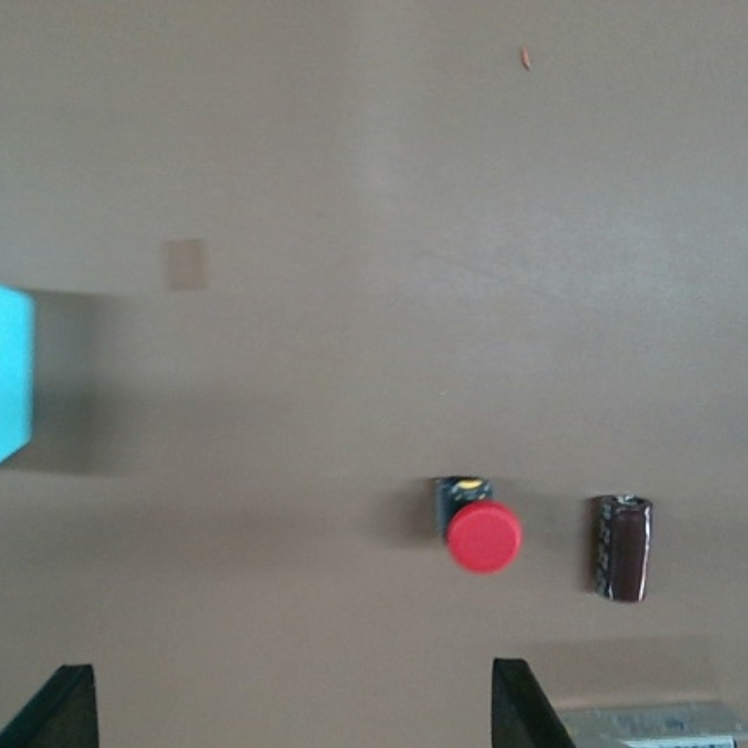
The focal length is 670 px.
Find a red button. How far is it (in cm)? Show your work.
Pixel: (485, 532)
Opposite edges: (447, 536), (520, 536)
Apparent size = 520 - 447 = 73 px
Physical size ≈ 3.8 cm
Depth = focal length · physical size / apparent size = 670 · 3.8 / 73 = 34.9 cm
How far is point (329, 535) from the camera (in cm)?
42.1
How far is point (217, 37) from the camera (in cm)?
37.9
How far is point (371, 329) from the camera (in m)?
0.404
